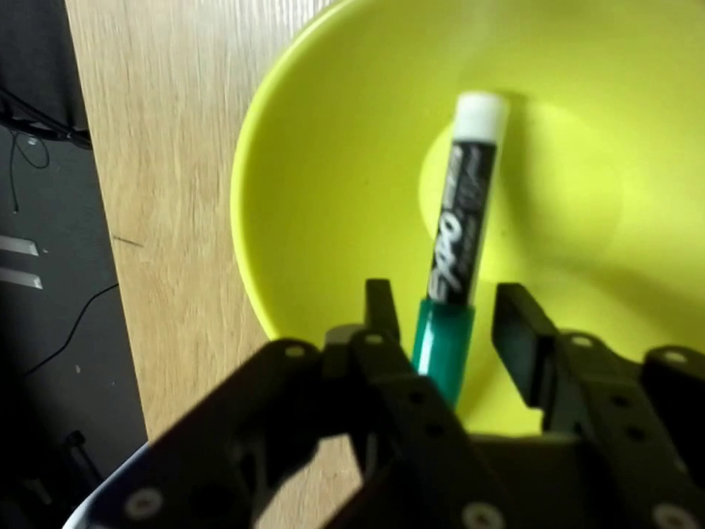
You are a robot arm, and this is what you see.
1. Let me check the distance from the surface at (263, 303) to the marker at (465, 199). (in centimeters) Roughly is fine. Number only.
8
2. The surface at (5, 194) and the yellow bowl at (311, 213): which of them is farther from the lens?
surface at (5, 194)
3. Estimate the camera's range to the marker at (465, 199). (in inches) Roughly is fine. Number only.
7
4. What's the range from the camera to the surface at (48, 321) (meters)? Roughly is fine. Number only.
2.33
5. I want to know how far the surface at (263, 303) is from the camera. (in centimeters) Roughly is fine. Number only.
20
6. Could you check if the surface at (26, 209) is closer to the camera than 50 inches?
no
